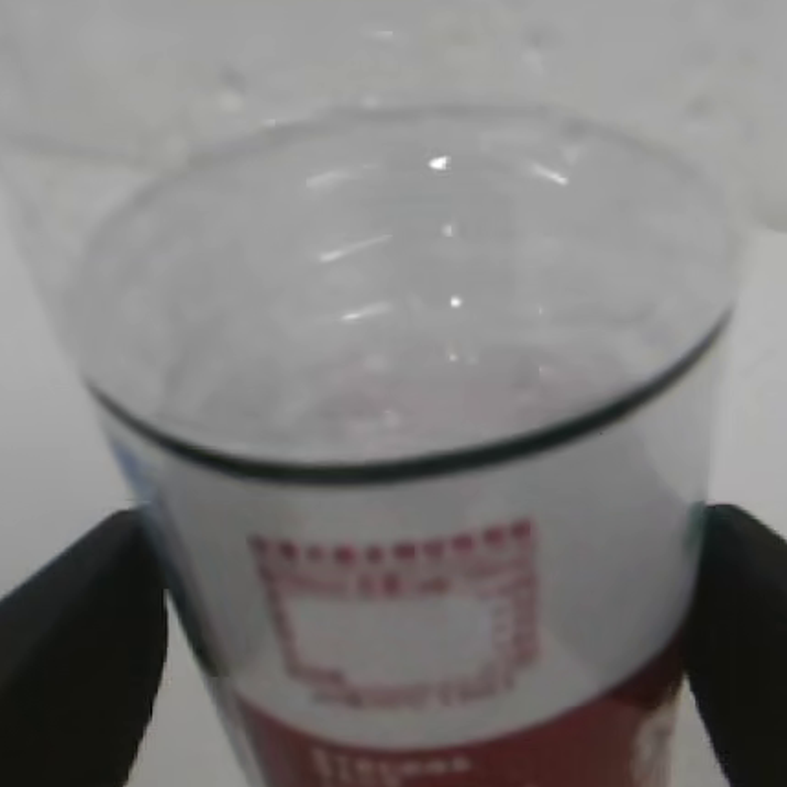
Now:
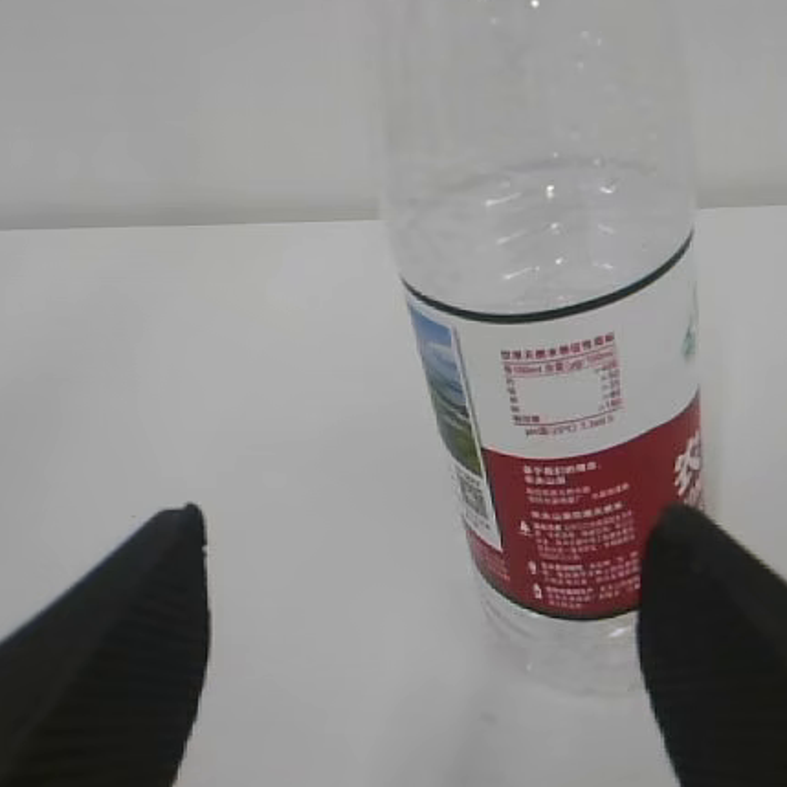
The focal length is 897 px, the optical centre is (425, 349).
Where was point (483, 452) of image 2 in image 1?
[238, 700]
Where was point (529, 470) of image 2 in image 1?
[324, 757]
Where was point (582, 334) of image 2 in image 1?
[453, 521]
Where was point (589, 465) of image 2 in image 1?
[455, 763]
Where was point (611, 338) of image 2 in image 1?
[525, 530]
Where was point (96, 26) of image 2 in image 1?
out of view
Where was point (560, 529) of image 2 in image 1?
out of view
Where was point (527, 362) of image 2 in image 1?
[313, 569]
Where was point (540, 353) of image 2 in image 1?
[344, 553]
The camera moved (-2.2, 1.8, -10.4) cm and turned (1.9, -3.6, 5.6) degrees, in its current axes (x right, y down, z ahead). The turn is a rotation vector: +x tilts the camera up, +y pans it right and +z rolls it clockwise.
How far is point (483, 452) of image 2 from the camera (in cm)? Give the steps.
In image 1: (238, 700)
Lens distortion: small
With the camera's turn undone = (238, 700) rotated by (-1.9, 3.6, -5.6) degrees = (330, 745)
Disparity in y = 745 - 452 = 293 px
Pixels from centre = 745 - 349 = 396 px
Depth = (focal length * move down - pixels from centre * move ahead) / disparity = (897 * 1.8 - 396 * (-10.4)) / 293 = (1614.6 - (-4118.4)) / 293 = 5733 / 293 = 19.6 cm
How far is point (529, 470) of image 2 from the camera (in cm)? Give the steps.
In image 1: (324, 757)
Lens distortion: small
With the camera's turn undone = (324, 757) rotated by (-1.9, 3.6, -5.6) degrees = (422, 797)
Disparity in y = 797 - 470 = 327 px
Pixels from centre = 797 - 349 = 448 px
Depth = (focal length * move down - pixels from centre * move ahead) / disparity = (897 * 1.8 - 448 * (-10.4)) / 327 = (1614.6 - (-4659.2)) / 327 = 6273.8 / 327 = 19.2 cm
